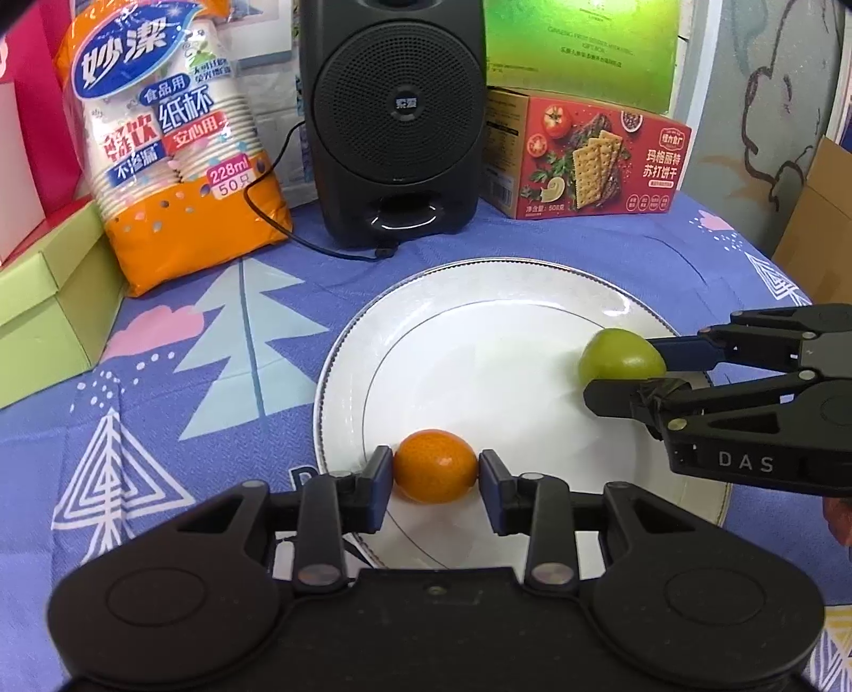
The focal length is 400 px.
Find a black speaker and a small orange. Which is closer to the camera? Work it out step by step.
Black speaker: pixel (396, 117), depth ≈ 21.5 cm
Small orange: pixel (434, 466), depth ≈ 13.6 cm
Depths: 13.6 < 21.5
Closer to the camera: small orange
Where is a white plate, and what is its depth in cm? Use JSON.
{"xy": [479, 287], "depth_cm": 22.7}
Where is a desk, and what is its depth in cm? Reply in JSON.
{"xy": [586, 249], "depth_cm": 28.8}
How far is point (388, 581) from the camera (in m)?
0.059
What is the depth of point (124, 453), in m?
0.160
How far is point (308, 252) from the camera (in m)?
0.278
